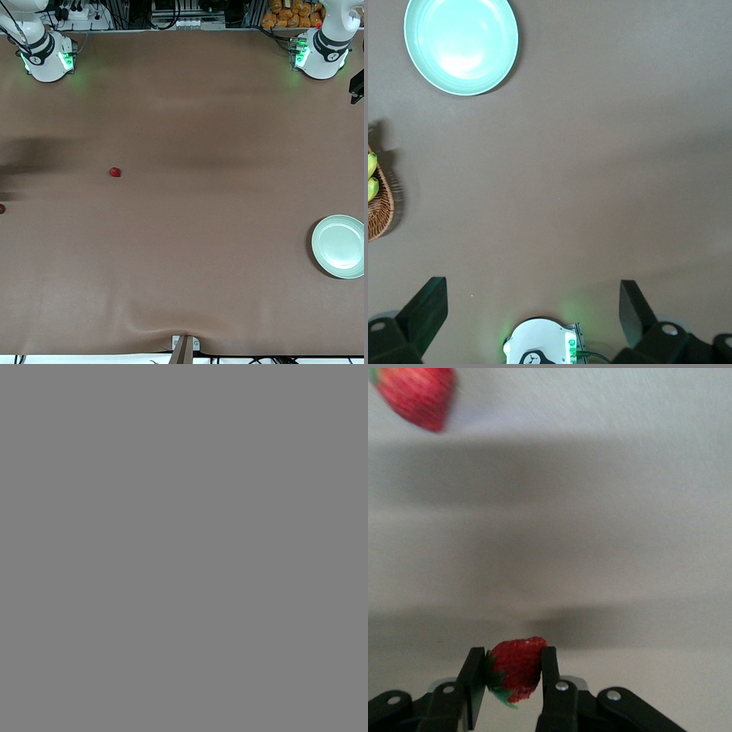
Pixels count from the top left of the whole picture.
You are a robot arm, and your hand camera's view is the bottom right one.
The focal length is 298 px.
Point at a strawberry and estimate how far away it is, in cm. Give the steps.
Location: (516, 668)
Edge pixels: (505, 703), (518, 639)
Size in pixels = √((518 - 505)² + (703 - 639)²) = 65 px
True size ≈ 3.2 cm
Distance = focal length · true size / size in pixels = 298 · 3.2 / 65 = 14.7 cm
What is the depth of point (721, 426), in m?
0.13
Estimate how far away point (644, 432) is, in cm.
13.6
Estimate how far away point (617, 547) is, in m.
0.16
